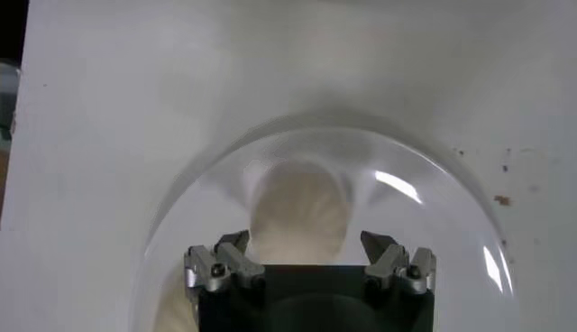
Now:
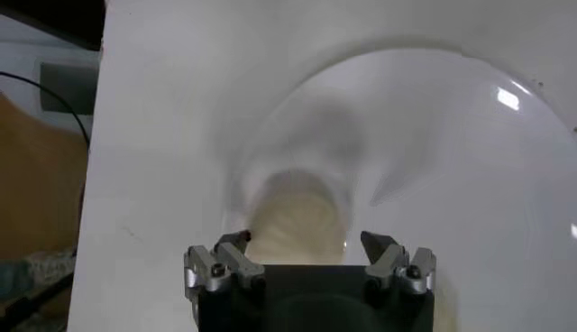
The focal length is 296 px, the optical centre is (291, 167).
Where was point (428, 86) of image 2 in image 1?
[345, 160]
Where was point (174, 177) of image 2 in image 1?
[91, 252]
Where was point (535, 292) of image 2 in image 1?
out of view
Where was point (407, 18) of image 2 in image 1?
[327, 87]
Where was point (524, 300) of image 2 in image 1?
out of view
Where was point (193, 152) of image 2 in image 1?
[111, 226]
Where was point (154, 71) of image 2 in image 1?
[70, 144]
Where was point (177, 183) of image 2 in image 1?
[94, 258]
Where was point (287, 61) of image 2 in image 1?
[206, 133]
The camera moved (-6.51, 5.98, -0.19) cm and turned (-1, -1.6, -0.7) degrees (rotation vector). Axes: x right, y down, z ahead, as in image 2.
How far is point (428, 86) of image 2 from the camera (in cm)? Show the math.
Match in image 1: (345, 160)
Lens distortion: small
With the camera's turn undone = (345, 160) rotated by (1, 1.6, 0.7) degrees = (354, 155)
Disparity in x = 354 - 428 = -74 px
Pixels from centre = 354 - 291 = 63 px
Depth = (focal length × move right - pixels from centre × move ahead) / disparity = (296 × (-6.51) - 63 × (-0.19)) / (-74) = (-1926.96 - (-11.97)) / (-74) = -1914.99 / (-74) = 25.9 cm
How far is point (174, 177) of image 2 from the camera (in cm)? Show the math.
Match in image 1: (91, 252)
Lens distortion: small
With the camera's turn undone = (91, 252) rotated by (1, 1.6, 0.7) degrees = (103, 243)
Disparity in x = 103 - 174 = -71 px
Pixels from centre = 103 - 291 = -188 px
Depth = (focal length × move right - pixels from centre × move ahead) / disparity = (296 × (-6.51) - (-188) × (-0.19)) / (-71) = (-1926.96 - 35.72) / (-71) = -1962.68 / (-71) = 27.6 cm
